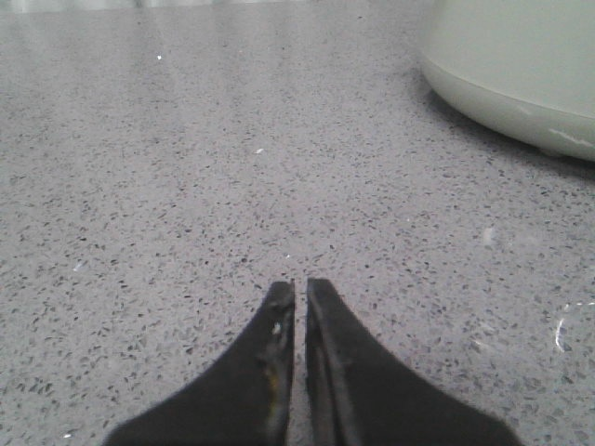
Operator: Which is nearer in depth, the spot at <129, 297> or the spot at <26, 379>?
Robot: spot at <26, 379>
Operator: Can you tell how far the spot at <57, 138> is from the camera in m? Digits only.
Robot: 0.29
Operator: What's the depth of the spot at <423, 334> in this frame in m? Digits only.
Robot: 0.16
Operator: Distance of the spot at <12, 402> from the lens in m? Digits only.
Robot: 0.15
